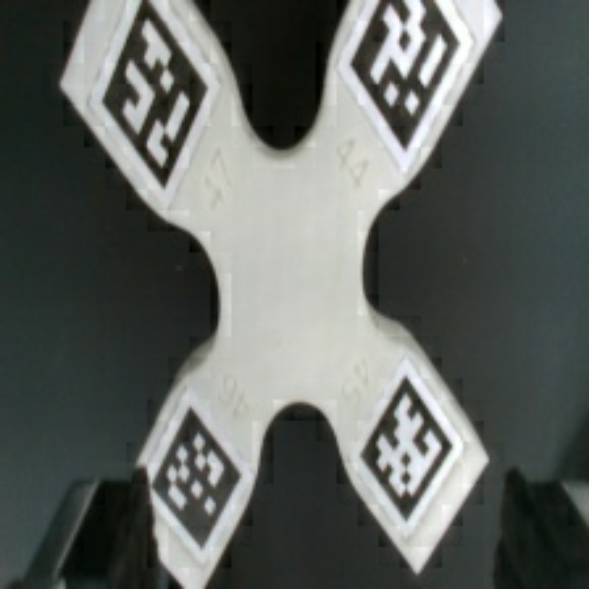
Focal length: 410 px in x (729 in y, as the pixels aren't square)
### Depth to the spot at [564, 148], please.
15.0 centimetres

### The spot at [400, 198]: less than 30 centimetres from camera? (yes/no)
yes

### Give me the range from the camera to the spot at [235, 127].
11.0 centimetres

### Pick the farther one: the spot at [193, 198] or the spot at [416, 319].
the spot at [416, 319]

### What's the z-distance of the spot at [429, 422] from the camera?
12.4 centimetres

